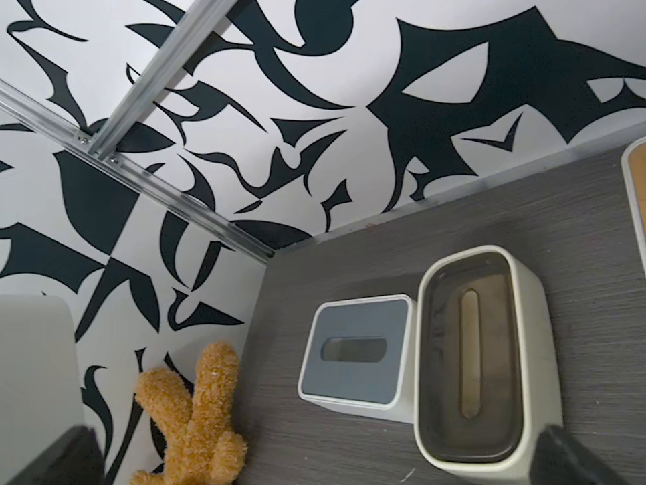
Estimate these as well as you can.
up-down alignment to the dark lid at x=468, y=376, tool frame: 24.9 centimeters down.
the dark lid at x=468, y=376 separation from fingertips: 37.5 centimeters.
